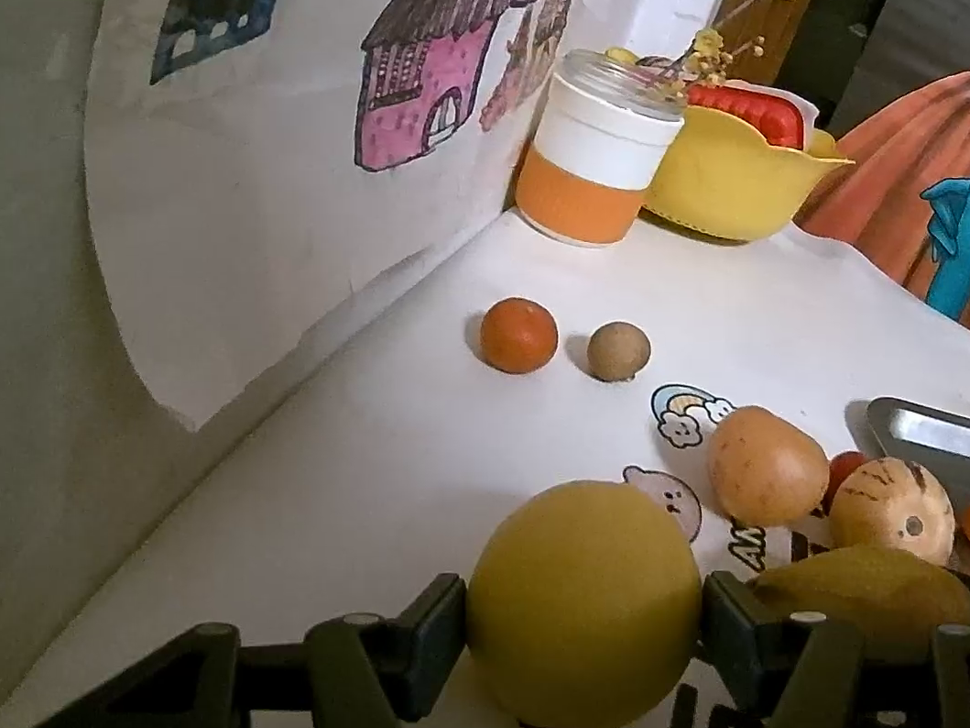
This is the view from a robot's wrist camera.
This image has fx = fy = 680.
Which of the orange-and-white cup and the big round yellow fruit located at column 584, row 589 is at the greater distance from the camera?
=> The orange-and-white cup.
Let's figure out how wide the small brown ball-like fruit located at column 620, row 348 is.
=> 2.7 cm.
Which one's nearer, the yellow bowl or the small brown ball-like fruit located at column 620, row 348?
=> The small brown ball-like fruit.
